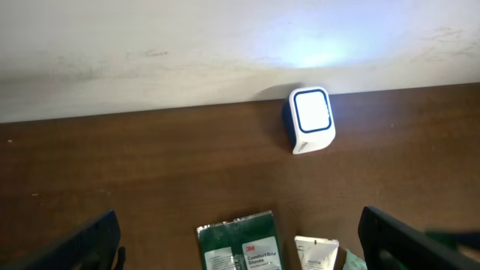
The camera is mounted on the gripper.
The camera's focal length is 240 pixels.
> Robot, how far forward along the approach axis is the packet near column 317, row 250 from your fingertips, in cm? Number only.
22.5
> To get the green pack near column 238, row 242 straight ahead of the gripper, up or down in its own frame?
down
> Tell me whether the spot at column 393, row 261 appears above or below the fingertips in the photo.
below
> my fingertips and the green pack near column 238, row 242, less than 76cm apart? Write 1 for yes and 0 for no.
1
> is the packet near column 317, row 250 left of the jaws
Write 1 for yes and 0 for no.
0
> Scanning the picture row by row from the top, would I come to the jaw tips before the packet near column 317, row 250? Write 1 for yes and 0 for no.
1
